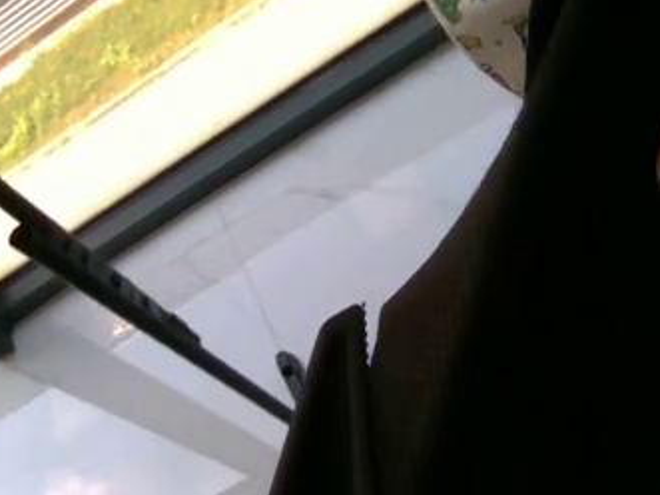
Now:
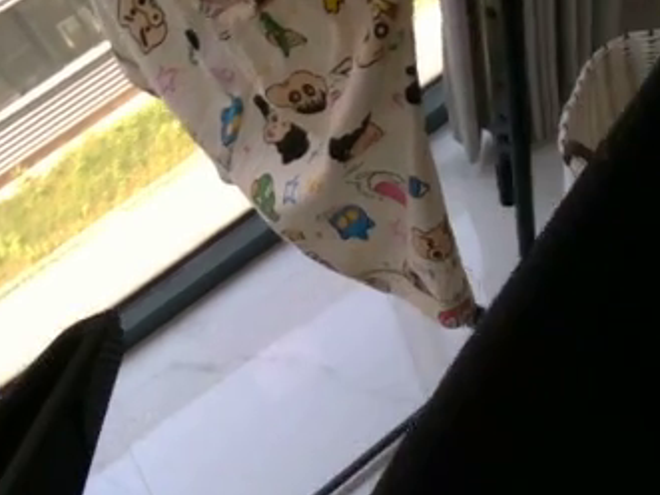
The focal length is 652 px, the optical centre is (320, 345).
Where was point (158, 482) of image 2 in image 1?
[268, 303]
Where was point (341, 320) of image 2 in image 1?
[466, 151]
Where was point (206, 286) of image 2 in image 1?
[322, 106]
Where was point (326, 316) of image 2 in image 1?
[449, 146]
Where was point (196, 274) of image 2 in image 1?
[313, 92]
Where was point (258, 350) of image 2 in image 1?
[374, 178]
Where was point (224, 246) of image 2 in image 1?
[344, 63]
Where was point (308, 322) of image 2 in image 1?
[429, 151]
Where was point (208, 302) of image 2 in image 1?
[324, 124]
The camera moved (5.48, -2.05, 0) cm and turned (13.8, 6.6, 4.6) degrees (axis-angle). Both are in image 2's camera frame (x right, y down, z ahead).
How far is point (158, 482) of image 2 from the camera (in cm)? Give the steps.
In image 1: (268, 303)
Lens distortion: small
Without the rotation = (268, 303) rotated by (-13.8, -6.6, -4.6) degrees = (193, 470)
Disparity in x = 193 - 158 = 35 px
Pixels from centre = 193 - 320 = -127 px
Depth = (focal length * move right - pixels from centre * move ahead) / disparity = (652 * 5.48 - (-127) * 0) / 35 = (3572.96 - 0) / 35 = 3572.96 / 35 = 102.1 cm
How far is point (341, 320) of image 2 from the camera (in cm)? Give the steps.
In image 1: (466, 151)
Lens distortion: small
Without the rotation = (466, 151) rotated by (-13.8, -6.6, -4.6) degrees = (375, 308)
Disparity in x = 375 - 341 = 34 px
Pixels from centre = 375 - 320 = 55 px
Depth = (focal length * move right - pixels from centre * move ahead) / disparity = (652 * 5.48 - 55 * 0) / 34 = (3572.96 - 0) / 34 = 3572.96 / 34 = 105.1 cm
